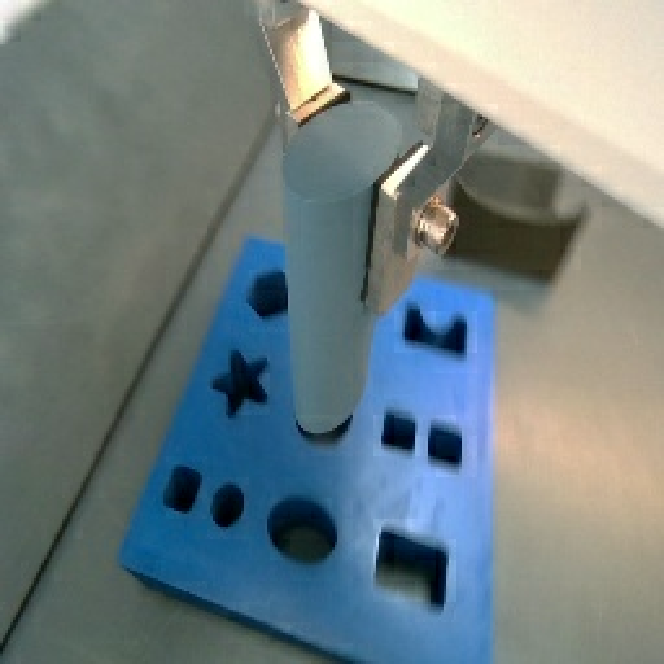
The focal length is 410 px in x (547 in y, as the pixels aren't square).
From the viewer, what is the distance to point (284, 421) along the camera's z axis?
0.296m

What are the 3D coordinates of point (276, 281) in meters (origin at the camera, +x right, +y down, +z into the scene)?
(-0.044, -0.036, 0.370)

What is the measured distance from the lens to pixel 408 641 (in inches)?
9.13

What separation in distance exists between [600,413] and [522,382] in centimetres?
6.6

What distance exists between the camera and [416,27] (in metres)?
0.078

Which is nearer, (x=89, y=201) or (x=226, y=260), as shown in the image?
(x=89, y=201)

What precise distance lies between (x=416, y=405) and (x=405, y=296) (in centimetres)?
7.9

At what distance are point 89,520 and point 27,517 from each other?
4.0cm

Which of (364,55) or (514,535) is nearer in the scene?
(514,535)

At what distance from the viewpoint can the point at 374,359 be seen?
32.0 cm

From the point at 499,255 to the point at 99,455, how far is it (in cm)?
40.0

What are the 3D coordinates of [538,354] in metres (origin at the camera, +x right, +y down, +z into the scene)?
(0.201, 0.013, 0.379)

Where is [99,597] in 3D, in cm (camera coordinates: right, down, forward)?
(-16.1, 14.2, 28.9)

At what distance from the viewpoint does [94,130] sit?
367 mm

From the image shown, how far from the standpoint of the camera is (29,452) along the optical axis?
0.297 metres

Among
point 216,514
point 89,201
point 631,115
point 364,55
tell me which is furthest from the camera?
point 364,55

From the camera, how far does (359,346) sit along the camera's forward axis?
0.160 m

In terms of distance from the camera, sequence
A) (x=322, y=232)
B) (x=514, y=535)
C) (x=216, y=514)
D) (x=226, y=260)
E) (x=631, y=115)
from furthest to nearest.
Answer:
(x=226, y=260), (x=514, y=535), (x=216, y=514), (x=322, y=232), (x=631, y=115)

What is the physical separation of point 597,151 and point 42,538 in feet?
1.208

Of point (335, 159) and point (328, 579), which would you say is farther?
point (328, 579)

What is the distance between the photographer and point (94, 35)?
379mm

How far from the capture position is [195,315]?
1.329 ft

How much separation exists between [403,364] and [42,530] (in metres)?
0.286
